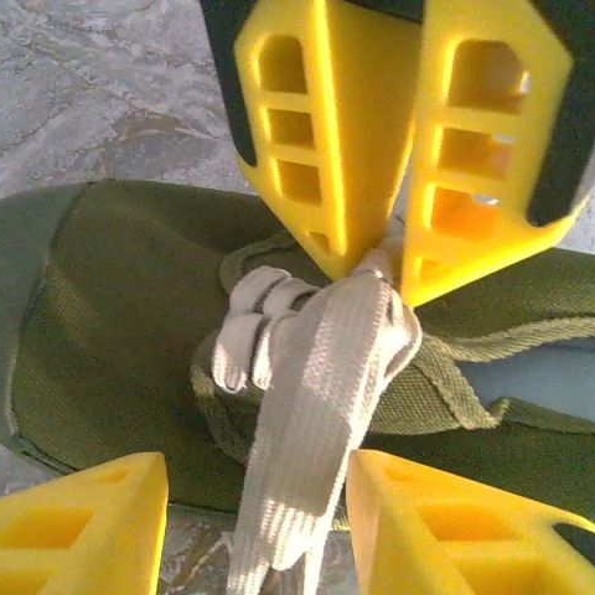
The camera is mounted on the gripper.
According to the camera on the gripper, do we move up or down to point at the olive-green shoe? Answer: Up.
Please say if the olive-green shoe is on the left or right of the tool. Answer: Left.
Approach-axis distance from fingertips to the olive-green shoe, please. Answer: 5.7 centimetres.
